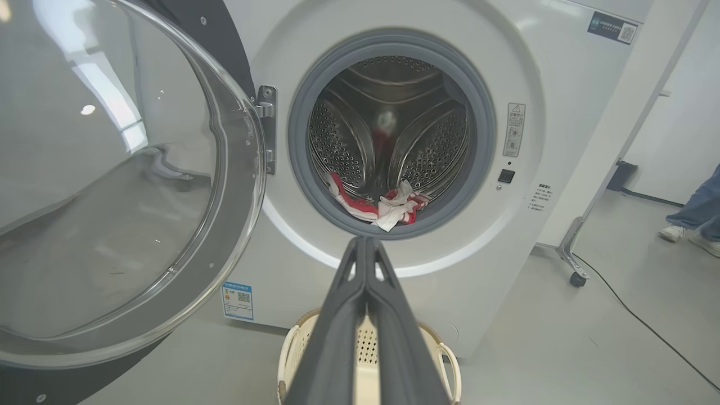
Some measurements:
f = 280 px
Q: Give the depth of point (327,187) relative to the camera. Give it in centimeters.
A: The camera is 47.2 centimeters from point (327,187).
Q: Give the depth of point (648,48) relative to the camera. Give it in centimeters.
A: The camera is 70.9 centimeters from point (648,48).
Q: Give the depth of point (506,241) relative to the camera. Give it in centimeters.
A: The camera is 45.3 centimeters from point (506,241).
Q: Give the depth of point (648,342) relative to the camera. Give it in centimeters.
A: The camera is 75.6 centimeters from point (648,342).
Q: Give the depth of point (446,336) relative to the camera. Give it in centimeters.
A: The camera is 56.5 centimeters from point (446,336).
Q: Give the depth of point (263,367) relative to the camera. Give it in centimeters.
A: The camera is 49.5 centimeters from point (263,367).
